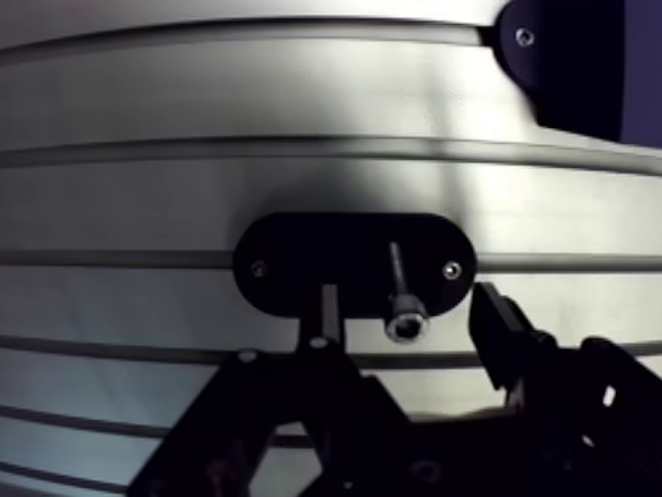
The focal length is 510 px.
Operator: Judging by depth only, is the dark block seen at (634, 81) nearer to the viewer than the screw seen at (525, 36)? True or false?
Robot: true
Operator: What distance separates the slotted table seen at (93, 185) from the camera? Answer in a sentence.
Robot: The slotted table seen at (93, 185) sits 21.1 cm from the camera.
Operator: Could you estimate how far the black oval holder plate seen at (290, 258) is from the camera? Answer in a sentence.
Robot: From the viewpoint of this photo, the black oval holder plate seen at (290, 258) is 20.8 cm away.
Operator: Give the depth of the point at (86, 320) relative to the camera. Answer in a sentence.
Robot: The camera sees the point at (86, 320) at a depth of 23.0 cm.
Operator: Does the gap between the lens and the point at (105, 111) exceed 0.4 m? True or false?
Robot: false
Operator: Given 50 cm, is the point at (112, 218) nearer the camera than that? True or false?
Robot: true
